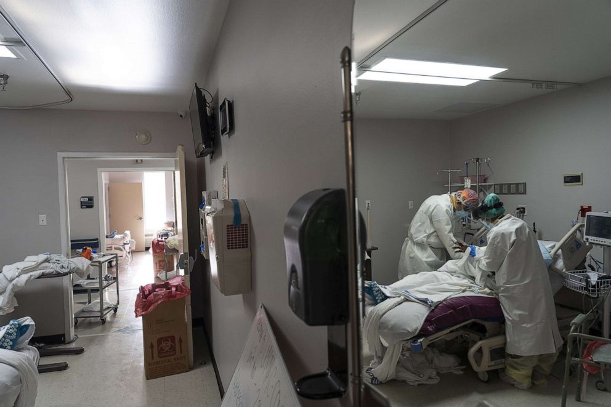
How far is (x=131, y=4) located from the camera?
1.98 meters

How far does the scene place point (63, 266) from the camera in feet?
12.8

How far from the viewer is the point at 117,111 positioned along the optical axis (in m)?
4.37

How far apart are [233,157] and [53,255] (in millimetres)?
2994

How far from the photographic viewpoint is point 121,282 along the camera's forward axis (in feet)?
23.8

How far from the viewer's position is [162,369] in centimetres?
347

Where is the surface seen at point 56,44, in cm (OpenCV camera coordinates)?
(-160, -103, 250)

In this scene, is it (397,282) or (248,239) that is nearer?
(397,282)

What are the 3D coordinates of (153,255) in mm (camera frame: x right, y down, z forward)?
(-2623, 904, 6688)

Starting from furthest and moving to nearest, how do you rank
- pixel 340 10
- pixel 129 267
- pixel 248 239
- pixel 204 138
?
pixel 129 267, pixel 204 138, pixel 248 239, pixel 340 10

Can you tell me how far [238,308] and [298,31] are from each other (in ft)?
5.23

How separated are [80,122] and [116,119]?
371 mm

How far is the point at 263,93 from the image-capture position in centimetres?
142

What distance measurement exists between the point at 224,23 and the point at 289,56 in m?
1.37

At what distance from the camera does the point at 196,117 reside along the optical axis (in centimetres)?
287

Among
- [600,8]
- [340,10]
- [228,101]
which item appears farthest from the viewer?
[228,101]

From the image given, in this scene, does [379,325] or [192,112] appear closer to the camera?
[379,325]

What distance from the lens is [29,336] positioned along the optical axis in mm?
2916

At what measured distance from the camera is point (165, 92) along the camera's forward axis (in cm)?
371

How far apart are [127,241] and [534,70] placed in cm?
1006

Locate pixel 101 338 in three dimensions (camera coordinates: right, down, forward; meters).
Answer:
(-2.29, 1.52, 4.36)

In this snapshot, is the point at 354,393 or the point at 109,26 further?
the point at 109,26

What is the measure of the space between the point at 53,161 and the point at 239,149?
3.31 metres
